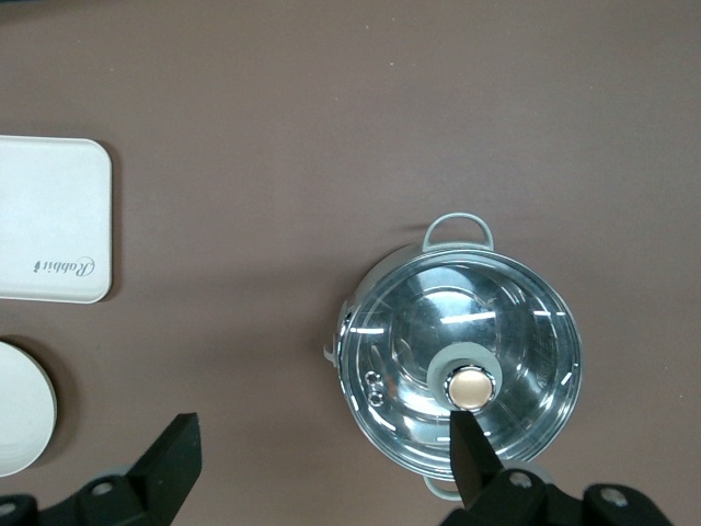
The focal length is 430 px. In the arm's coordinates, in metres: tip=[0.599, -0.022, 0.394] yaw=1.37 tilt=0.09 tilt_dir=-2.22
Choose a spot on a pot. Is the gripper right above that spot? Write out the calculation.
Pot: at (460, 362)
Going straight down, the gripper lands at: (361, 301)
Error right in the picture ≈ 0.092 m
Error up in the picture ≈ -0.047 m
Picture right, in the arm's axes = (cos(yaw), sin(yaw)) = (cos(1.37), sin(1.37)) = (0.199, 0.980)
Picture up, in the arm's axes = (-sin(yaw), cos(yaw)) = (-0.980, 0.199)
Move = error right · picture right + error up · picture up = 0.092 · (0.199, 0.980) + (-0.047) · (-0.980, 0.199) = (0.064, 0.081) m
Goal = tip + move = (0.599, -0.022) + (0.064, 0.081) = (0.663, 0.059) m
Distance to move = √(0.064² + 0.081²) = 0.103 m
Lined up (within 0.02 m)? 0.103 ≥ 0.02, so no
